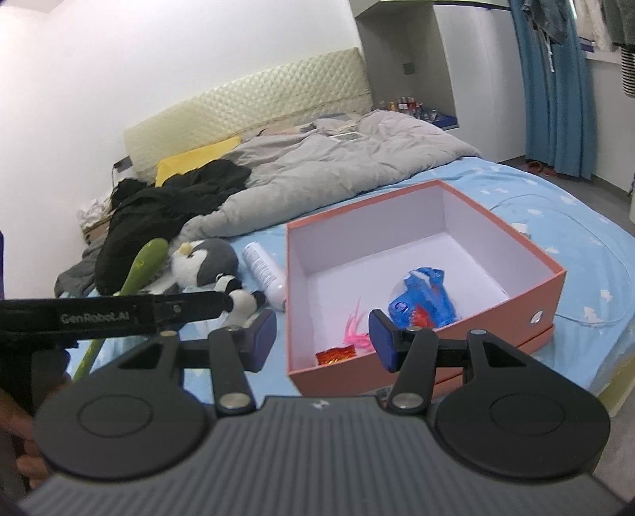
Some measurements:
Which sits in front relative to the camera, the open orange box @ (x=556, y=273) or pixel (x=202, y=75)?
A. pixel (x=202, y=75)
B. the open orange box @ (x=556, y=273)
B.
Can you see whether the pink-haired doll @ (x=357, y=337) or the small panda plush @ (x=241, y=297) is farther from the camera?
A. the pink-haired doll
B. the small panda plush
B.
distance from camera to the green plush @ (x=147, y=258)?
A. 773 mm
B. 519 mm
B.
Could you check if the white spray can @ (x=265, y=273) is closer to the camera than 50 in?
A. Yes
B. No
A.
